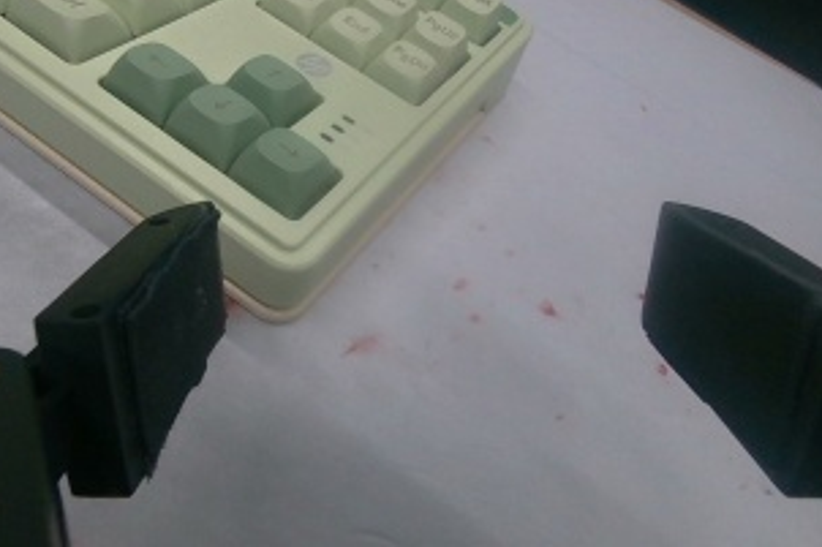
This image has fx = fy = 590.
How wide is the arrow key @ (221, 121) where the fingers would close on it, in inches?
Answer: 0.7 inches.
